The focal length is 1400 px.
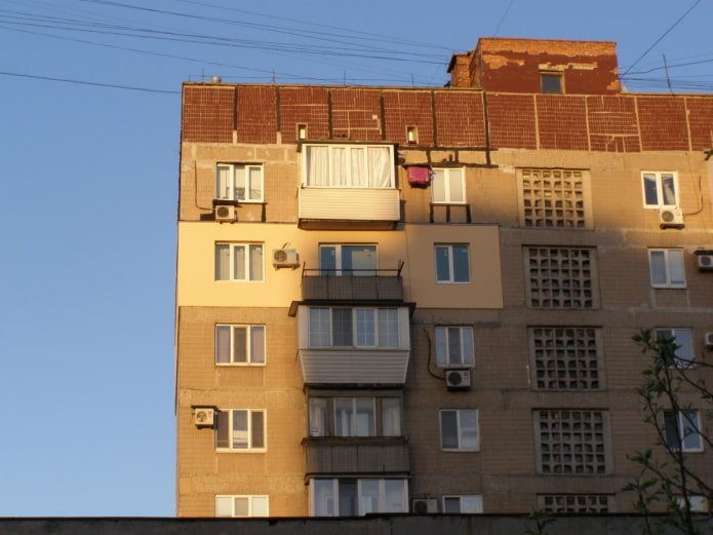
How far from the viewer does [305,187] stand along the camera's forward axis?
44.3m

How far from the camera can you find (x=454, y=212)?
1789 inches

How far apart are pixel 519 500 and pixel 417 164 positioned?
37.1 feet

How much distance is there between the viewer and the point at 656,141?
4725 centimetres

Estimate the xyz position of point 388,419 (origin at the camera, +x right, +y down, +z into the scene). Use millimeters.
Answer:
(960, 4581, 42344)

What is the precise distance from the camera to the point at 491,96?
155 feet

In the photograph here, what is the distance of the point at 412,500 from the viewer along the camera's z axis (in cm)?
4156

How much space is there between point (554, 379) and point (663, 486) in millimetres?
24756

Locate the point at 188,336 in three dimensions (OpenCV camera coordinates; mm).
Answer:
(-5144, 2102, 42906)

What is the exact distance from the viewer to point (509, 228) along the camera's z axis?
4547cm

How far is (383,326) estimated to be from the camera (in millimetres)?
42969

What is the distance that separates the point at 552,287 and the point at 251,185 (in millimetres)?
10193

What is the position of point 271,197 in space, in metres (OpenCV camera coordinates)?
(-2.72, -2.23, 44.88)

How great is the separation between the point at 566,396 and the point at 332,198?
9606 mm

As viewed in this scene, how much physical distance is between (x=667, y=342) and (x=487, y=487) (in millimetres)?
24438

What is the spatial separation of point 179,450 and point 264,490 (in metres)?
2.83

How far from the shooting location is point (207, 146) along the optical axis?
45.3m

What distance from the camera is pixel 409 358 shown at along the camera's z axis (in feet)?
142
